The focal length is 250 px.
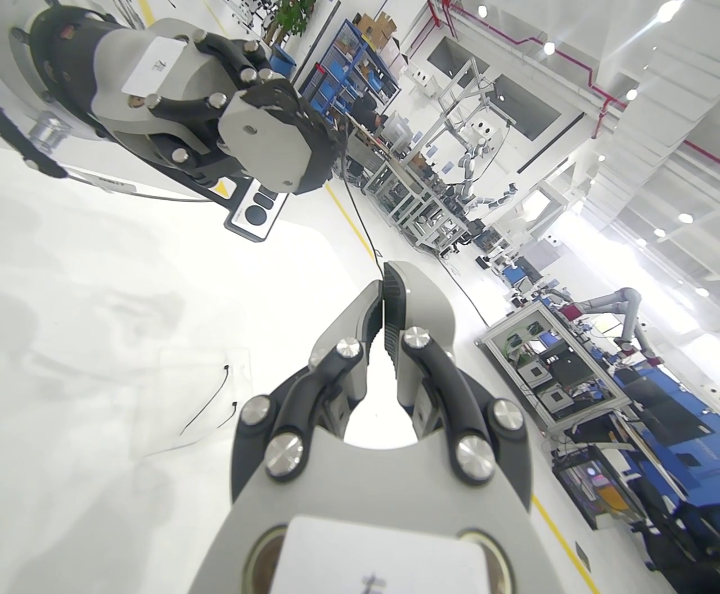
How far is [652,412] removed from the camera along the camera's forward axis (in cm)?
241.9

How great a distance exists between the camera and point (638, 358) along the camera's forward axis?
297.9 cm

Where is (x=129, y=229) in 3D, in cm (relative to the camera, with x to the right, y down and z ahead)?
(-36.1, -6.9, 36.0)

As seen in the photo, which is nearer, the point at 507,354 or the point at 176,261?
the point at 176,261

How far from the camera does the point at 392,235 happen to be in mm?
3811

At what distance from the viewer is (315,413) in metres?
0.064

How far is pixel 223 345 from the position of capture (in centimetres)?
34.7

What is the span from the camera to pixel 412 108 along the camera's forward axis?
5.313m

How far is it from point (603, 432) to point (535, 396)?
25.30 inches

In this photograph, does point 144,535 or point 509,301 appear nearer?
point 144,535

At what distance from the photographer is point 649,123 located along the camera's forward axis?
377.5 cm

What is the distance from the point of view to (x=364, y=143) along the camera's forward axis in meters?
3.969

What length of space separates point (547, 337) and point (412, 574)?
153.00 inches

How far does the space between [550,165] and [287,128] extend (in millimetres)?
6773

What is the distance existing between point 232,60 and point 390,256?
3.007 m

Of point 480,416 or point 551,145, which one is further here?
point 551,145

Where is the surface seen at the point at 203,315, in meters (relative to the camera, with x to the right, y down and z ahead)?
(-0.253, 0.053, 0.355)
